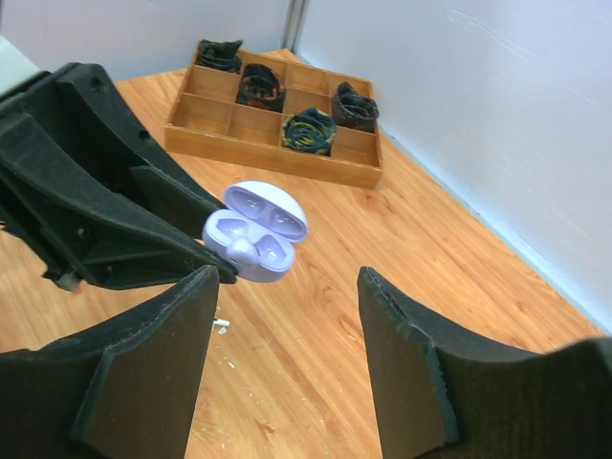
### is the earbud on the gripper's right side
Write 1 for yes and 0 for no.
0

### Please say if the white case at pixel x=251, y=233 is on the left or right of the tool. Reply in plain English.
Easy: left.

### How far in front of the end effector tip, along its axis, is the white case? Round it. Reply in plain English.
0.04 metres ahead.

### Distance from the jaw tips to the earbud along the approach axis? Round it. Reply in plain English.
0.03 metres or so.

